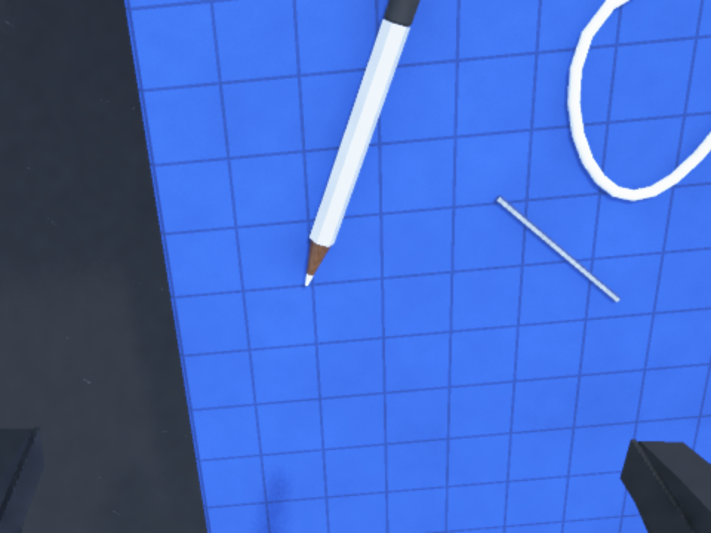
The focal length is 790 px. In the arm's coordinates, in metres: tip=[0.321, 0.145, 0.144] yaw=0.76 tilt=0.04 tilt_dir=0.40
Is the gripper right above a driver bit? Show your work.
Driver bit: pixel (557, 247)
Spot straight below the gripper: (264, 59)
Gap right in the picture: about 0.127 m
Gap up in the picture: about -0.078 m
Picture right, in the arm's axes = (cos(yaw), sin(yaw)) = (cos(0.76), sin(0.76)) = (0.725, 0.689)
Picture up, in the arm's axes = (-sin(yaw), cos(yaw)) = (-0.689, 0.725)
Move = gap right * picture right + gap up * picture up = 0.127 * (0.725, 0.689) + (-0.078) * (-0.689, 0.725) = (0.146, 0.031) m
Target = tip + move = (0.321, 0.145) + (0.146, 0.031) = (0.467, 0.176) m
Length of the move = sqrt(0.146^2 + 0.031^2) = 0.149 m
Lined up (within 0.02 m)? 0.149 >= 0.02, so no
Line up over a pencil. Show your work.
Pencil: pixel (360, 128)
Spot straight below the gripper: (264, 59)
Gap right in the picture: about 0.037 m
Gap up in the picture: about -0.023 m
Picture right, in the arm's axes = (cos(yaw), sin(yaw)) = (cos(0.76), sin(0.76)) = (0.725, 0.689)
Picture up, in the arm's axes = (-sin(yaw), cos(yaw)) = (-0.689, 0.725)
Move = gap right * picture right + gap up * picture up = 0.037 * (0.725, 0.689) + (-0.023) * (-0.689, 0.725) = (0.043, 0.009) m
Target = tip + move = (0.321, 0.145) + (0.043, 0.009) = (0.364, 0.154) m
Length of the move = sqrt(0.043^2 + 0.009^2) = 0.044 m
Lined up to begin with (within 0.02 m)? 0.044 >= 0.02, so no
